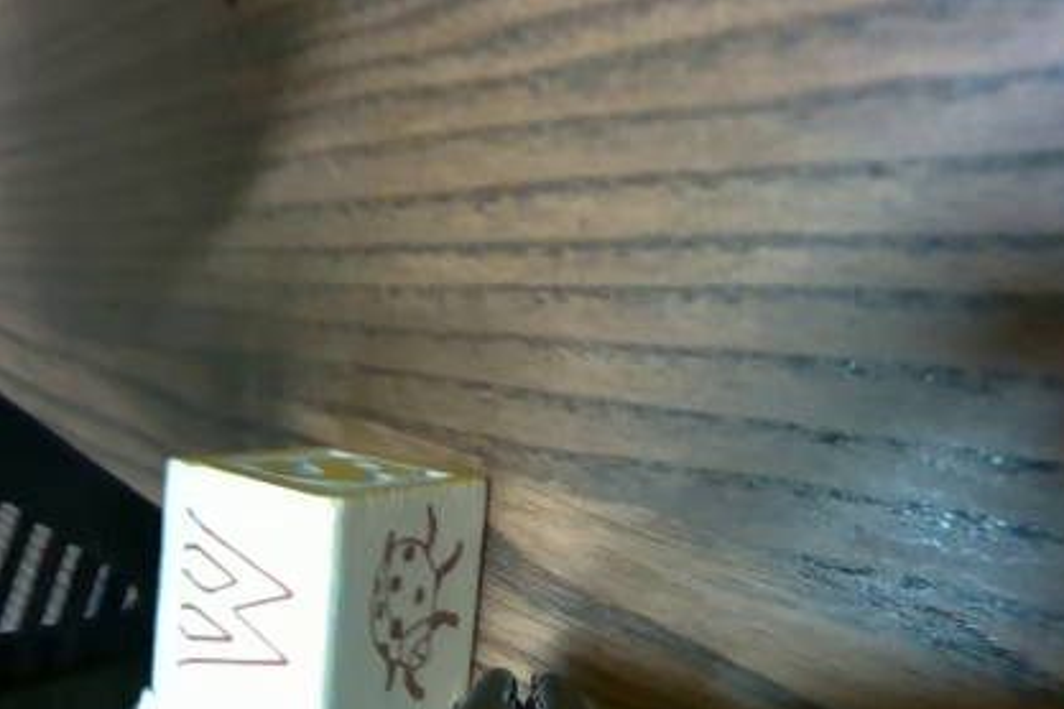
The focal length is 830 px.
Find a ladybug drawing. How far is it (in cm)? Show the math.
Position in the image: (406, 618)
Edges: (409, 691), (419, 539)
Size in pixels = √((419 - 409)² + (691 - 539)²) = 152 px
Real size ≈ 1.9 cm
Distance = focal length × real size / size in pixels = 830 × 1.9 / 152 = 10.4 cm
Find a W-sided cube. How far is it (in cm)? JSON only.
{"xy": [315, 628], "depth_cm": 8.8}
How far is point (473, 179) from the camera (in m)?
0.112
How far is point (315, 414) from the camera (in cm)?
13.0
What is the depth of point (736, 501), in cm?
9.2
